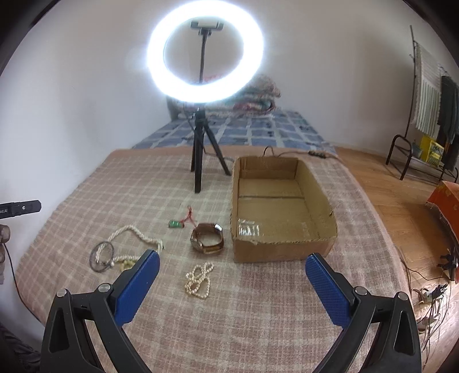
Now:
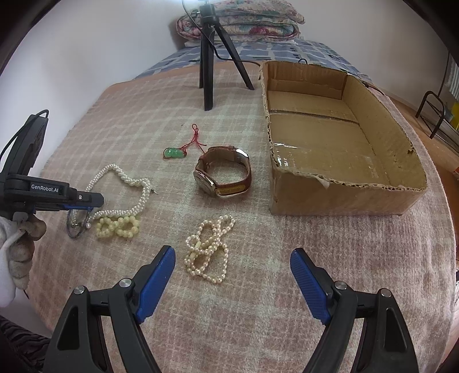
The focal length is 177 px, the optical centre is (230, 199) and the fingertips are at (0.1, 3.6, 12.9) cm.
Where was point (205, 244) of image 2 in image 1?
[197, 278]
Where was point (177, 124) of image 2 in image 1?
[176, 203]
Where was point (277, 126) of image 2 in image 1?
[242, 208]
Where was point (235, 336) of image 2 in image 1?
[214, 328]
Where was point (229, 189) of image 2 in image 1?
[210, 248]
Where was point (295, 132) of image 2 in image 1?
[254, 211]
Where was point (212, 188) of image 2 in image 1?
[201, 248]
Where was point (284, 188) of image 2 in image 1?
[237, 247]
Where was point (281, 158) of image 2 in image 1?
[242, 230]
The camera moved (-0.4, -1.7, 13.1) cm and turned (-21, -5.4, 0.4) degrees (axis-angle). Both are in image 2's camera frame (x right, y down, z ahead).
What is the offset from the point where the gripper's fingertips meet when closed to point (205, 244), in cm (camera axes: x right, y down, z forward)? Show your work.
Match in image 1: (197, 278)
Lens distortion: too large to triangulate
Depth by eye ≈ 15.2 cm
Right of the camera = (x − centre x) × depth ÷ focal length = (205 − 230) × 15.2 ÷ 177 = -2.1 cm
Down from the camera = (y − centre y) × depth ÷ focal length = (244 − 199) × 15.2 ÷ 177 = 3.9 cm
From the fingertips = (right, down, depth) − fingertips = (-2.1, 3.9, 15.2) − (0.1, 3.6, 12.9) = (-2.2, 0.3, 2.3) cm
Between the fingers? no
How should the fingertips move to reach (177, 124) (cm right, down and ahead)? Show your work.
Match in image 1: (176, 203)
Lens distortion: too large to triangulate
Depth by eye ≈ 25.5 cm
Right of the camera ≈ -8.5 cm
Down from the camera ≈ -12.1 cm
From the fingertips = (right, down, depth) − fingertips = (-8.5, -12.1, 25.5) − (0.1, 3.6, 12.9) = (-8.6, -15.7, 12.6) cm
Between the fingers? no
